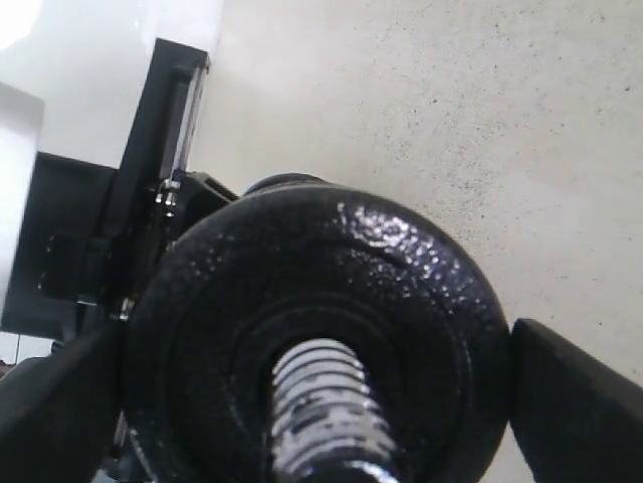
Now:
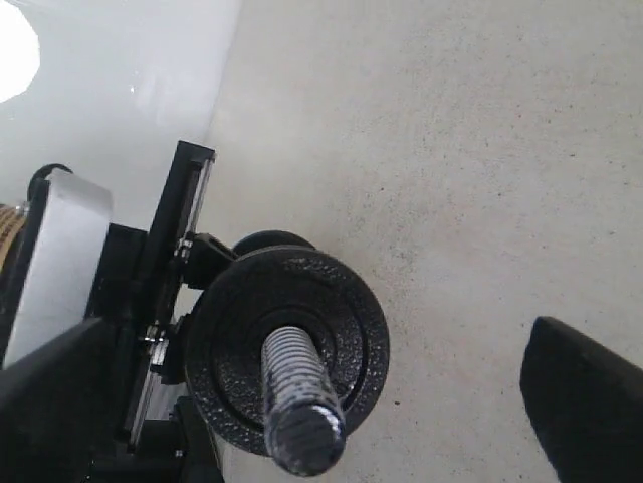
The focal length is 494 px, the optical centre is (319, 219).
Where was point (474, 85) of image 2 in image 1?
out of view
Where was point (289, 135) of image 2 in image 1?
[308, 49]
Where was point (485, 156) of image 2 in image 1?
[601, 35]
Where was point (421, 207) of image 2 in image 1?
[495, 119]
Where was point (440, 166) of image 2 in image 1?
[524, 59]
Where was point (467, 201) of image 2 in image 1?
[571, 103]
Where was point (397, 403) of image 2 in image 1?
hidden
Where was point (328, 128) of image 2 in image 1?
[356, 33]
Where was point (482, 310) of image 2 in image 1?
[601, 255]
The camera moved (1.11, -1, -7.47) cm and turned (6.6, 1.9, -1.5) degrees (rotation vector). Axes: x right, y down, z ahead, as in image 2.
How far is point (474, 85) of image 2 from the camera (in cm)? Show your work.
In image 1: out of view, so can't triangulate
Estimated depth ≈ 30.2 cm
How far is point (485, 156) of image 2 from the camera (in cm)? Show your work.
In image 1: (601, 35)
Lens distortion: small
Corrected for the turn = (601, 35) rotated by (-6.6, -1.9, 1.5) degrees = (574, 107)
Parallax in x = 574 − 485 = 89 px
Pixels from centre = 574 − 319 = 255 px
Depth = (focal length × move right − pixels from centre × move ahead) ÷ parallax = (494 × 1.11 − 255 × (-7.47)) ÷ 89 = (548.34 − (-1904.85)) ÷ 89 = 2453.19 ÷ 89 = 27.6 cm
